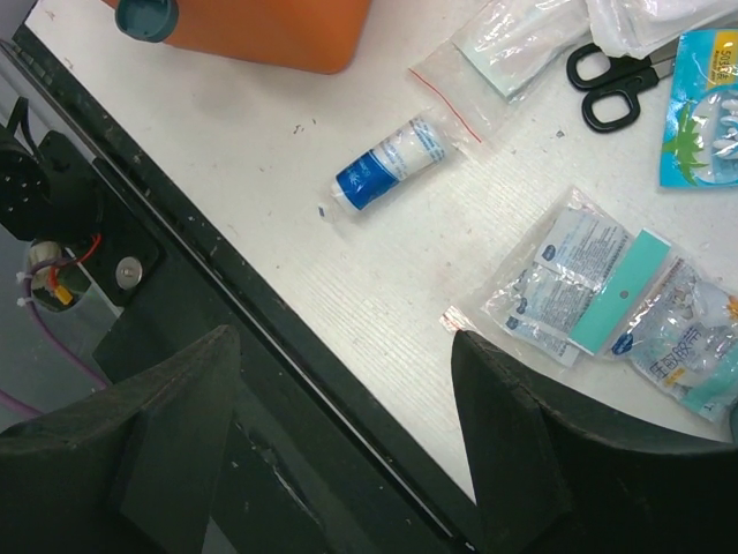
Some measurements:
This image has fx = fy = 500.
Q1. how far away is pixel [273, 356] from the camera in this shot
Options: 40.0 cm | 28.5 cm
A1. 40.0 cm

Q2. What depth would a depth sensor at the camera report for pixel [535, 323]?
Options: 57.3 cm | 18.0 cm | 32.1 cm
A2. 32.1 cm

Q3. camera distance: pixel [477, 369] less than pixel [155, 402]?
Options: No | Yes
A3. No

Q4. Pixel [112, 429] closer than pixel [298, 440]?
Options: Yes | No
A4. Yes

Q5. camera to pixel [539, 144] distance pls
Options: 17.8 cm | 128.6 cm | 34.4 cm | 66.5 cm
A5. 34.4 cm

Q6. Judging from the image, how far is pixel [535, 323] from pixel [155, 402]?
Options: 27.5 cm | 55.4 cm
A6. 27.5 cm

